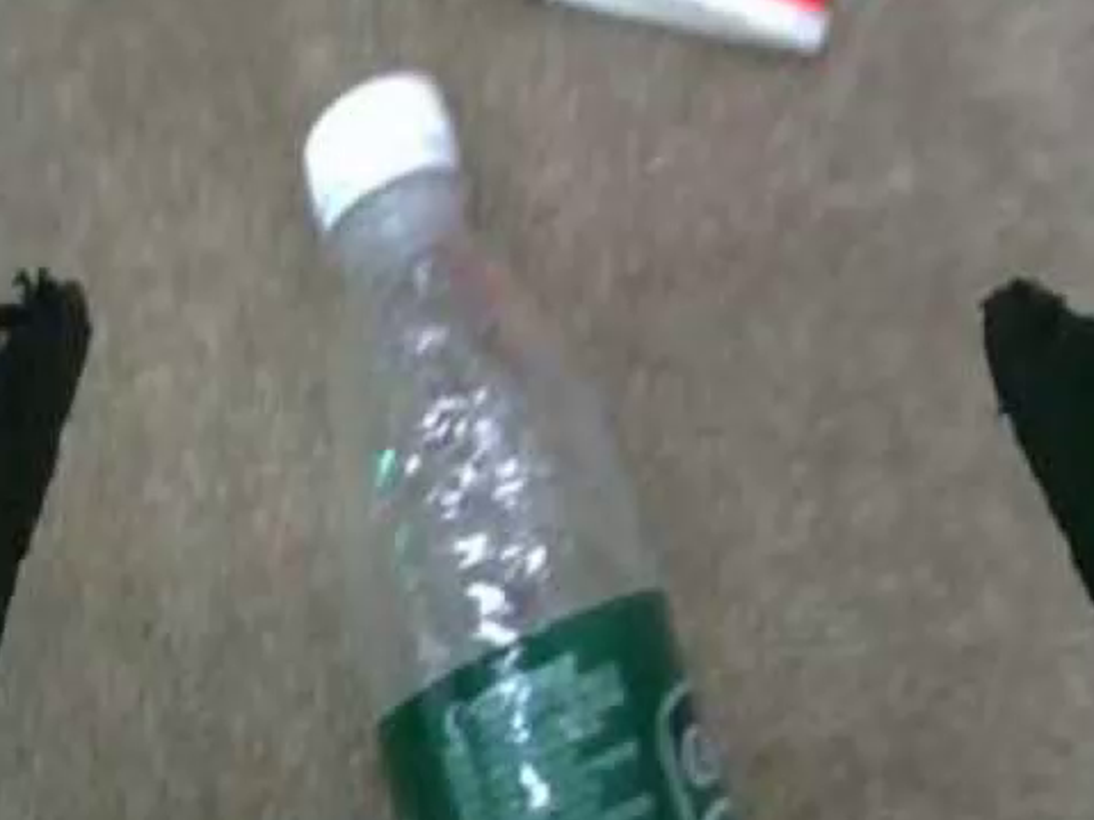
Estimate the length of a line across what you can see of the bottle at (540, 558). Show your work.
Actual size ≈ 5.3 cm
Opposite edges: (379, 600), (637, 534)
Apparent size = √((637 - 379)² + (600 - 534)²) = 266 px
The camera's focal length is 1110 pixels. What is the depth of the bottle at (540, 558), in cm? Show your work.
Distance from the camera = focal length · actual size / apparent size = 1110 · 5.3 / 266 = 22.1 cm
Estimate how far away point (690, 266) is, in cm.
27.0
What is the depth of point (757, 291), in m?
0.27
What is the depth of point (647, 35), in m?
0.28
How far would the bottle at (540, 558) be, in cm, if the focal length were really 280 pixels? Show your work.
Distance from the camera = focal length · actual size / apparent size = 280 · 5.3 / 266 = 5.6 cm
